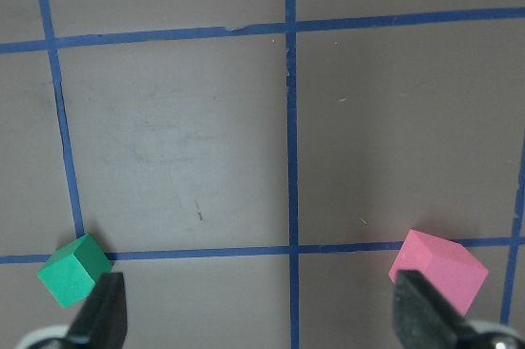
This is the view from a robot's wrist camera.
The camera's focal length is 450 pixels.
the pink cube located at (x=445, y=262) ahead of fingertips along the approach axis ... 257 millimetres
the green cube located at (x=72, y=271) offset from the fingertips along pointing direction ... 273 millimetres
sideways move to the pink cube located at (x=445, y=262) ... 192 millimetres to the right
the green cube located at (x=72, y=271) lateral side relative to the gripper ... left
